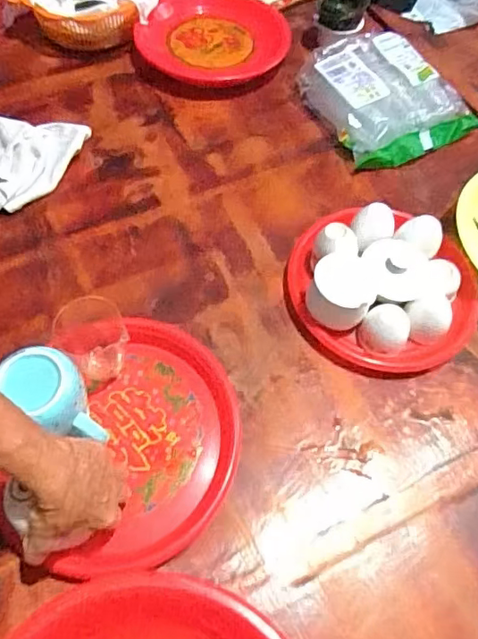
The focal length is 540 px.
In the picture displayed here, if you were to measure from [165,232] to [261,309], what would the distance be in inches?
6.80

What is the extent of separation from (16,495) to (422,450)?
1.319 ft

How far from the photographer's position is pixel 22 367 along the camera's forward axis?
0.507m

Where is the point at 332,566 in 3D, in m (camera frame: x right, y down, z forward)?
(0.088, 0.229, 0.540)

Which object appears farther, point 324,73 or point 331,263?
point 324,73

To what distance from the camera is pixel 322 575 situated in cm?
53.8

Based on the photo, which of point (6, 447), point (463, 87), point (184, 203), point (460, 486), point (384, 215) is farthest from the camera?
point (463, 87)

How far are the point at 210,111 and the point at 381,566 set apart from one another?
2.165 ft

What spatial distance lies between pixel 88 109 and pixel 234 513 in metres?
0.629

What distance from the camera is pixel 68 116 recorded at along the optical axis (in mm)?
814

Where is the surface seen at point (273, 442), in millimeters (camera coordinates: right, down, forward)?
(37, 130, 599)

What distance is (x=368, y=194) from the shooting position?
0.757 m

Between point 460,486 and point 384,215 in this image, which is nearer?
point 460,486

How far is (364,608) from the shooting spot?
528 millimetres

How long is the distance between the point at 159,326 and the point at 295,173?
12.56 inches

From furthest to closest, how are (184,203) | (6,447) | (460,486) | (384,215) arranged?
(184,203) → (384,215) → (460,486) → (6,447)

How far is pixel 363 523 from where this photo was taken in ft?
1.850

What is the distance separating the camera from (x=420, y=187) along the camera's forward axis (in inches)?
30.83

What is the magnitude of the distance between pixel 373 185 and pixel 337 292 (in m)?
0.240

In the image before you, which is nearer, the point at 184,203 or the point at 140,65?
the point at 184,203

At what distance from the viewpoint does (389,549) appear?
21.38 inches

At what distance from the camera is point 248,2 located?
3.068ft

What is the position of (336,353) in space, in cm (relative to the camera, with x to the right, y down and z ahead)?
(11.3, 3.8, 63.6)
